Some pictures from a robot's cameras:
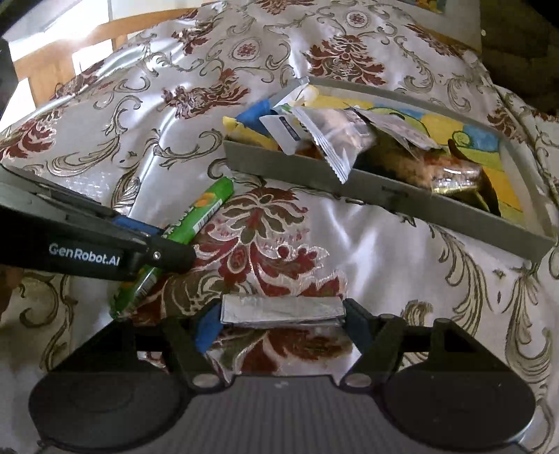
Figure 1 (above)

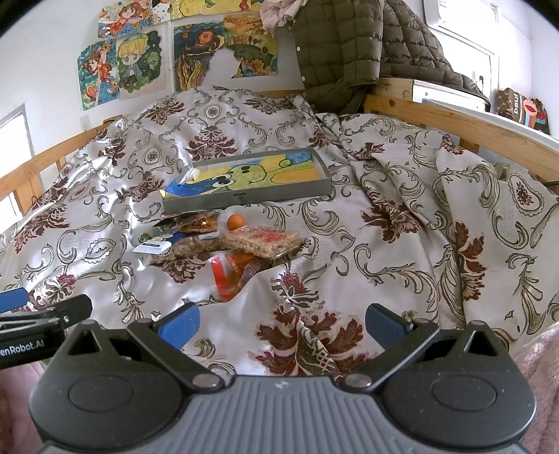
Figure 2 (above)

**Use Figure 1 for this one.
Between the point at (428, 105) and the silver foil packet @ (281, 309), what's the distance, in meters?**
Straight line: 0.392 m.

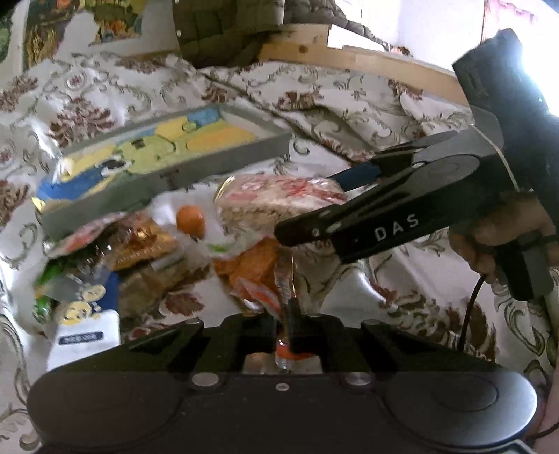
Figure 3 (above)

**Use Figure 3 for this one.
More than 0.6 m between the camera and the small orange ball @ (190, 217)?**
No.

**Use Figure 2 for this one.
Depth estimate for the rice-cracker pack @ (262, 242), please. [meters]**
Depth: 0.340 m.

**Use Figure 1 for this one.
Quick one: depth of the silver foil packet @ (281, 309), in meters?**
I'd say 0.133 m.

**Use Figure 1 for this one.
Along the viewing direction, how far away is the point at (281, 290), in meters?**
Depth: 0.158 m.

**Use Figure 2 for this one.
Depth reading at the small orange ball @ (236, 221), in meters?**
Maybe 0.426 m.

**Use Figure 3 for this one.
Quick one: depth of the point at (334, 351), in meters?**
Approximately 0.074 m.

